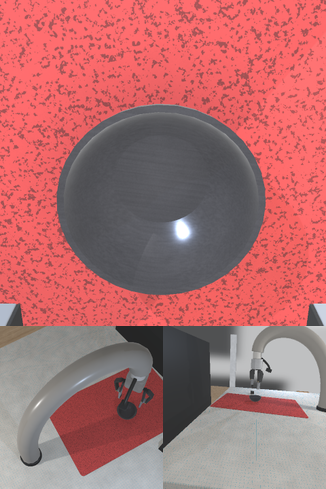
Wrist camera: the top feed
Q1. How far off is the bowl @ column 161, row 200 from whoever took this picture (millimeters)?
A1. About 225 millimeters.

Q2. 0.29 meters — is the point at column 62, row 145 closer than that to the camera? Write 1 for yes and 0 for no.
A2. 1

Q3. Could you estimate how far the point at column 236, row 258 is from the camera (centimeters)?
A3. About 20.0 centimeters.

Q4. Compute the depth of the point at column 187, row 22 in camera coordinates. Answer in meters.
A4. About 0.199 meters.

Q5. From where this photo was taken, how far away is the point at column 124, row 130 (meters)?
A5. About 0.204 meters.

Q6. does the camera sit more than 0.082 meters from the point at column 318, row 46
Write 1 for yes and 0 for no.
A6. 1

